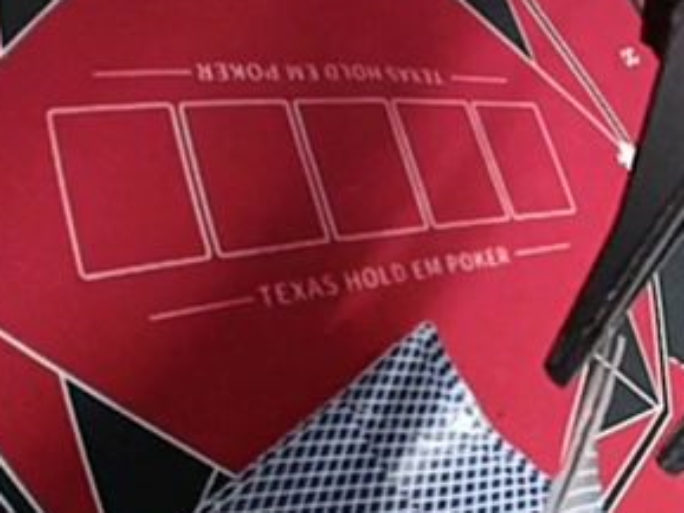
Depth to the spot at pixel 3,202, please.
a: 37.1 centimetres
b: 77.1 centimetres
c: 17.9 centimetres
Answer: c
Depth to the spot at pixel 299,254, please.
a: 142.6 centimetres
b: 40.7 centimetres
c: 21.7 centimetres
d: 76.2 centimetres
Answer: c
Depth to the spot at pixel 228,218, please.
a: 14.7 centimetres
b: 7.2 centimetres
c: 20.9 centimetres
d: 10.3 centimetres
Answer: c
Depth to the spot at pixel 192,159, please.
a: 10.2 centimetres
b: 43.6 centimetres
c: 21.1 centimetres
d: 4.9 centimetres
Answer: c
Depth to the spot at pixel 249,69, please.
a: 8.0 centimetres
b: 13.6 centimetres
c: 39.4 centimetres
d: 23.1 centimetres
Answer: d
Depth to the spot at pixel 297,65, please.
a: 47.5 centimetres
b: 24.1 centimetres
c: 184.4 centimetres
d: 93.6 centimetres
Answer: b
How far apart are the spot at pixel 297,65 and the spot at pixel 3,202 in real space, point to point?
a: 5.5 centimetres
b: 10.1 centimetres
c: 18.5 centimetres
d: 33.8 centimetres
Answer: b
